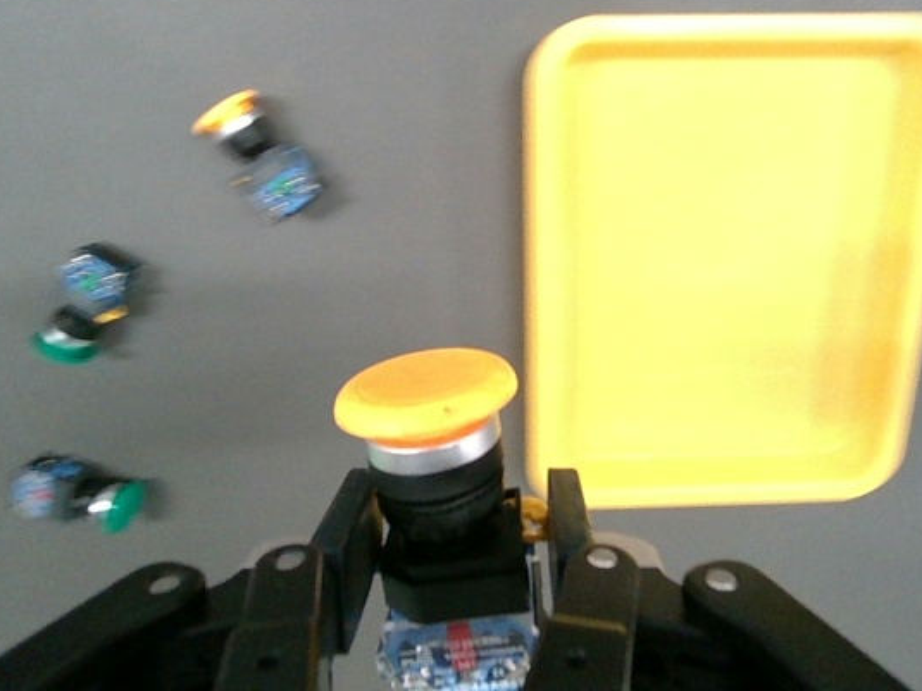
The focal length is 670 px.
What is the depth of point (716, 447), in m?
0.51
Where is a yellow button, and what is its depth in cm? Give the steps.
Location: (421, 398)
Opposite edges: (336, 397), (512, 397)
Span in pixels = 512 - 336 = 176 px
Real span ≈ 3.8 cm
Depth = focal length · real span / span in pixels = 670 · 3.8 / 176 = 14.5 cm
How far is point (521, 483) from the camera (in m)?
0.51
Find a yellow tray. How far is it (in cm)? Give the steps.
Location: (738, 174)
Opposite edges: (746, 16), (746, 502)
Span in pixels = 502 - 16 = 486 px
Real span ≈ 33.5 cm
Depth = focal length · real span / span in pixels = 670 · 33.5 / 486 = 46.2 cm
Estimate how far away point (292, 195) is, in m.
0.42
